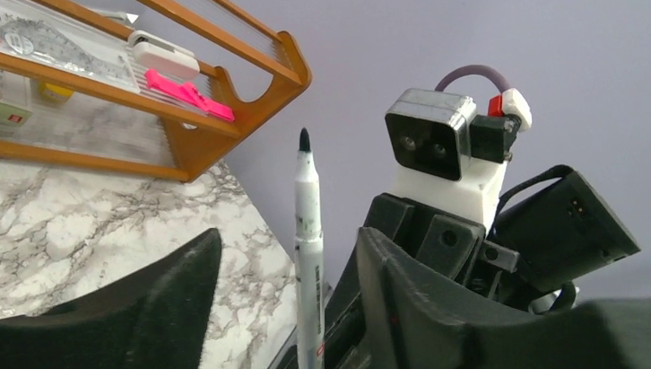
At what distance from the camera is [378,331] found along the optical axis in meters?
0.11

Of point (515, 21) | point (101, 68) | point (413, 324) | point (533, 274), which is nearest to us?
point (413, 324)

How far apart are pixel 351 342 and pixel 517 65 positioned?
63.0 cm

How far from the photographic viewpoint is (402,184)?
0.738 feet

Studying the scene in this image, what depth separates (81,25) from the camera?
46.1cm

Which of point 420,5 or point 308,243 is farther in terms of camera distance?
point 420,5

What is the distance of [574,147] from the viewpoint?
25.89 inches

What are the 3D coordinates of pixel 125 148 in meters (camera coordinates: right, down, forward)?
(-0.328, -0.059, 0.619)

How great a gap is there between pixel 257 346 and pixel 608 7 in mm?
755

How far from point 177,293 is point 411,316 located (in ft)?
0.18

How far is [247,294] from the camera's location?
67.5cm

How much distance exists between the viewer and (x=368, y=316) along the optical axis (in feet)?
0.41

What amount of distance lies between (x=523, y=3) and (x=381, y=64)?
9.54 inches

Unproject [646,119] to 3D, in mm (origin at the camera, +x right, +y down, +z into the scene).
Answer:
(493, -99, 617)

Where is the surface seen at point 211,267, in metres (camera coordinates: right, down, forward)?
(-0.039, 0.028, 0.129)

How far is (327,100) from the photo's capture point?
2.554ft

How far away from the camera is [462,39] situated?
26.62 inches

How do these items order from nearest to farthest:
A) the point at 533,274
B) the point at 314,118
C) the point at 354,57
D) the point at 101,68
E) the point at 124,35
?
the point at 533,274 → the point at 101,68 → the point at 124,35 → the point at 354,57 → the point at 314,118

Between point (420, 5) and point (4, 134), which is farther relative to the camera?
point (420, 5)

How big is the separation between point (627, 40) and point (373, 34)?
1.275ft

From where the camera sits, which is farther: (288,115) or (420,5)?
(288,115)

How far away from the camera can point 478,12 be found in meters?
0.66

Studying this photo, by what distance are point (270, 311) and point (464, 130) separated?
594 millimetres
